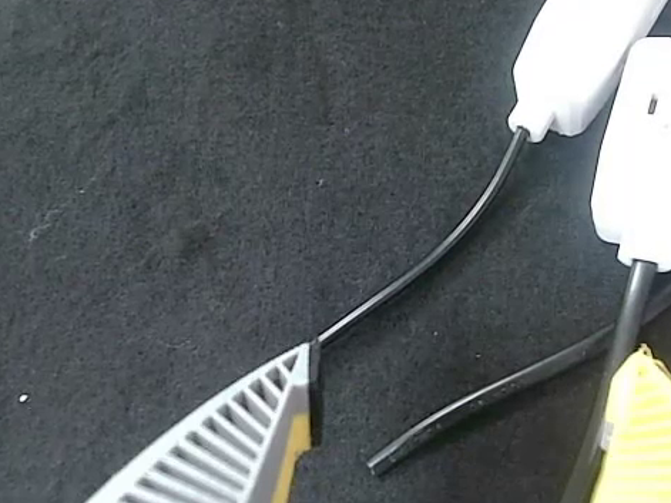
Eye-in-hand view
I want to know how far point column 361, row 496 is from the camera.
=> 15.5 centimetres
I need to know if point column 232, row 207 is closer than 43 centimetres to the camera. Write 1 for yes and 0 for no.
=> 1
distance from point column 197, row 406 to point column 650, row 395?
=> 11.0 centimetres
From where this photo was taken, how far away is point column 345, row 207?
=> 18.3 centimetres
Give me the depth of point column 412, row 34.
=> 19.7 centimetres
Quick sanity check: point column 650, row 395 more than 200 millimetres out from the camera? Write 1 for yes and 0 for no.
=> 0
